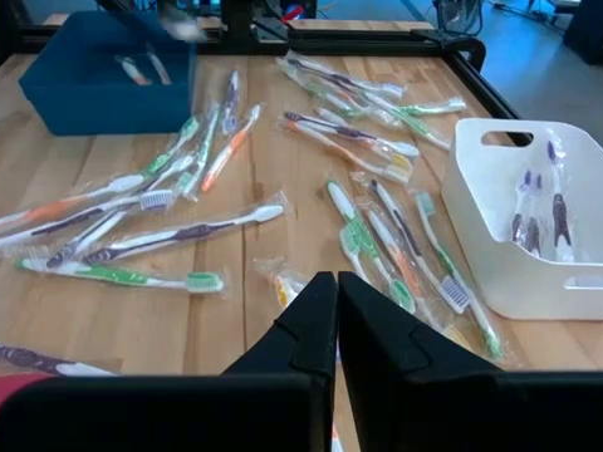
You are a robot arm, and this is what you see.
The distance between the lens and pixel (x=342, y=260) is 14.7 inches.
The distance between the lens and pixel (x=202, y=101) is 22.4 inches.
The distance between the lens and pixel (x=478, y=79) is 25.0 inches.
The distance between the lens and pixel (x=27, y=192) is 16.3 inches.
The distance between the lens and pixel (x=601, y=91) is 100.4 inches.
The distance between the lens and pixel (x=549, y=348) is 12.5 inches.
